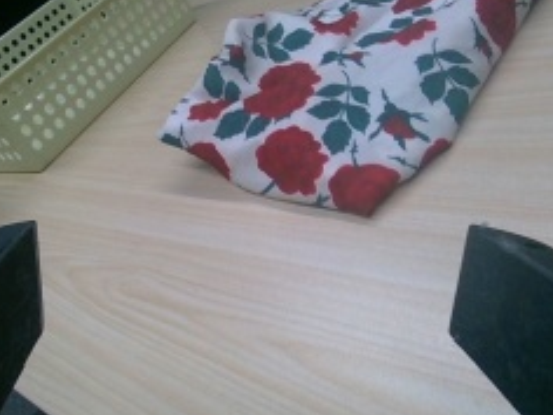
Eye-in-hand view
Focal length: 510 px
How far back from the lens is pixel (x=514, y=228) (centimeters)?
20.0

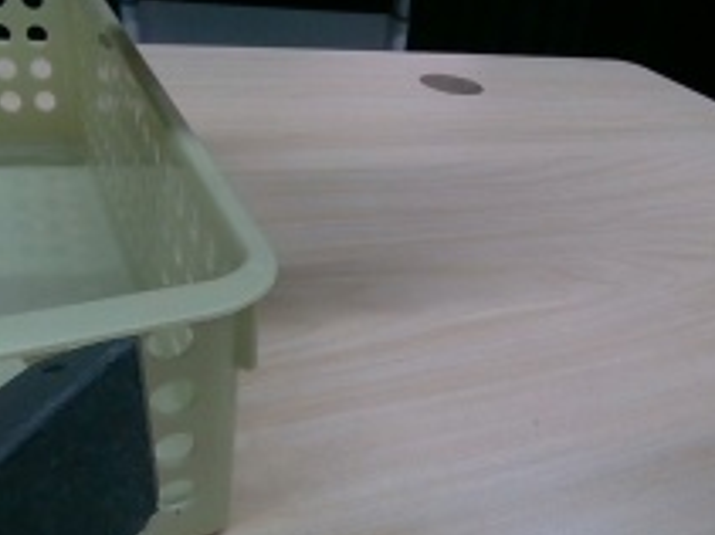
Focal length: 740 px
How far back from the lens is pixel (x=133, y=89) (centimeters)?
24.9

